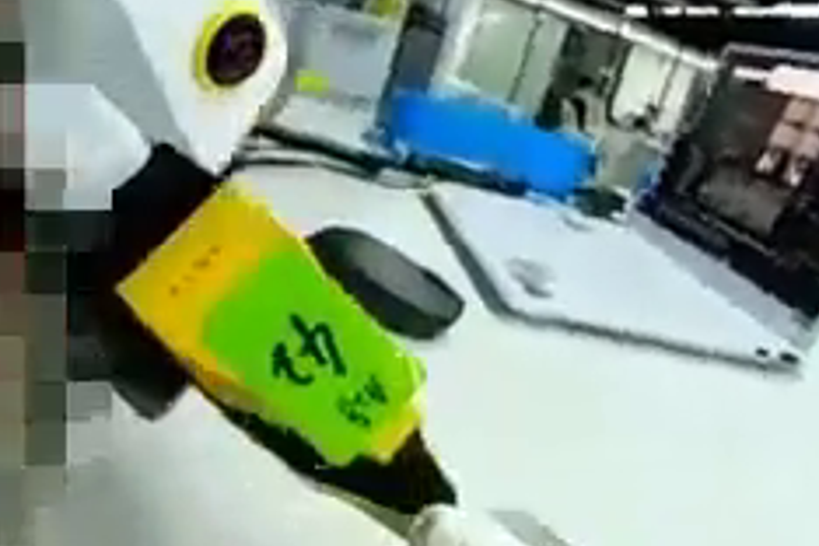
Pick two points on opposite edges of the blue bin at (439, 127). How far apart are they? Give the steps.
Physical size ≈ 30.0 cm
Edges: (385, 109), (590, 171)
Size in pixels = √((590 - 385)² + (171 - 109)²) = 214 px
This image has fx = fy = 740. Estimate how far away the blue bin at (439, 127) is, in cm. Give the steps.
Distance = focal length · physical size / size in pixels = 740 · 30.0 / 214 = 103.7 cm
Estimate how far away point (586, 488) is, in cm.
27.3
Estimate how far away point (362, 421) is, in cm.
10.6
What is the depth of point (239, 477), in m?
0.215
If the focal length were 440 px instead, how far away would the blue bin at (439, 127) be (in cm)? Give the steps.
Distance = focal length · physical size / size in pixels = 440 · 30.0 / 214 = 61.7 cm
